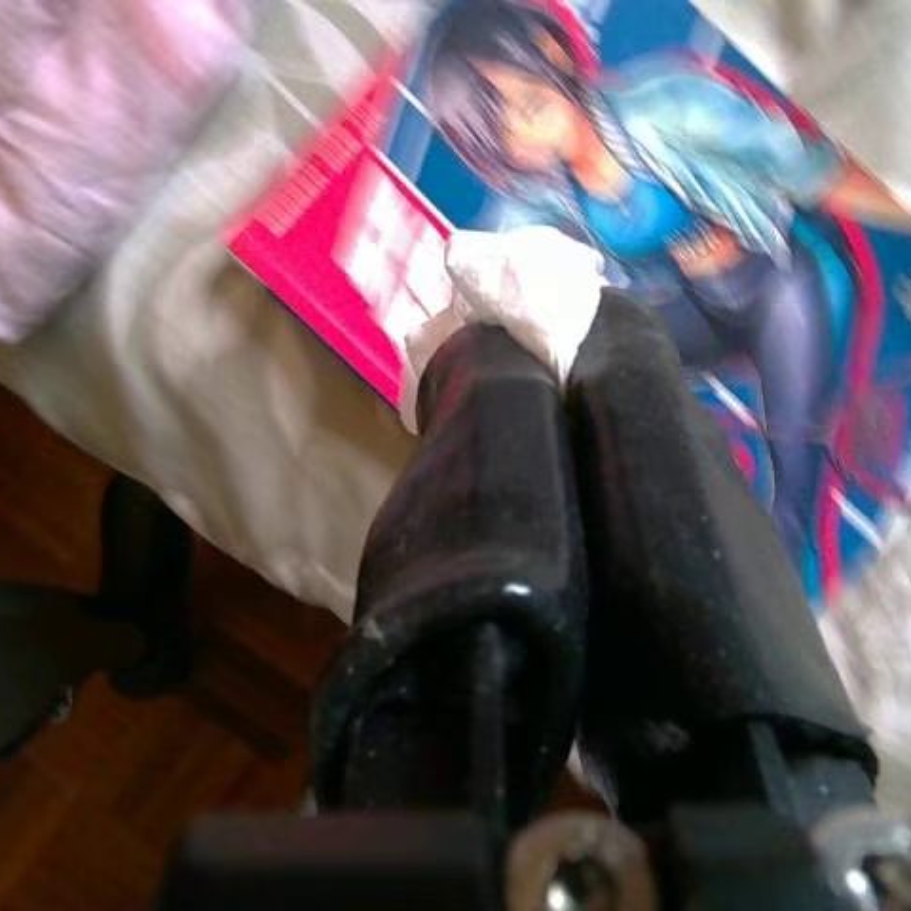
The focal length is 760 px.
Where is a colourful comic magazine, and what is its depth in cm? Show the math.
Pixel: (845, 352)
Edge pixels: (394, 64), (889, 538)
Span in pixels = sqrt((889 - 394)**2 + (538 - 64)**2) = 685 px
True span ~ 20.5 cm
Depth = focal length * true span / span in pixels = 760 * 20.5 / 685 = 22.7 cm
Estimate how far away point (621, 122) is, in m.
0.223
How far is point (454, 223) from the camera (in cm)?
22.3
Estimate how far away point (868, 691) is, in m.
0.243
